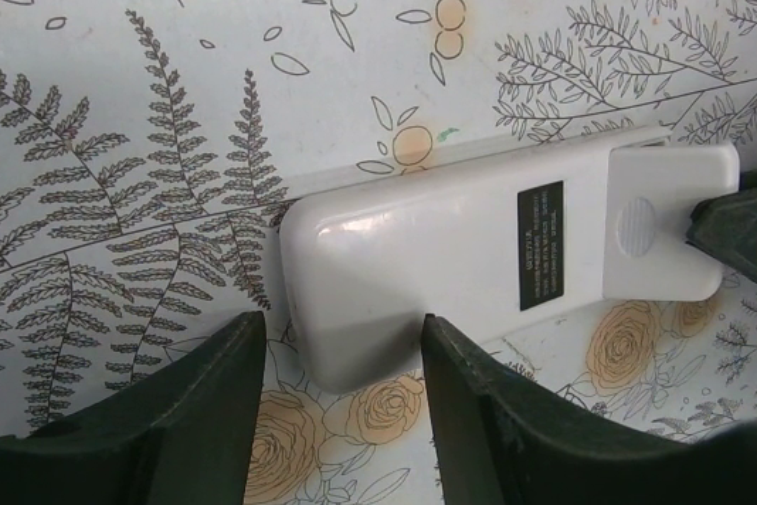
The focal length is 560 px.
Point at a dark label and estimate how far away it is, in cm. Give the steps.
Location: (539, 206)
Endpoints: (540, 186), (540, 302)
Apparent span = 302 − 186 = 116 px
Real span ≈ 3.5 cm
Depth = focal length × real span / apparent span = 560 × 3.5 / 116 = 16.9 cm
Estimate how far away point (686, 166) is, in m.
0.157
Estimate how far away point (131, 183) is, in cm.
12.9
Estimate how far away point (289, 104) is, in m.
0.139
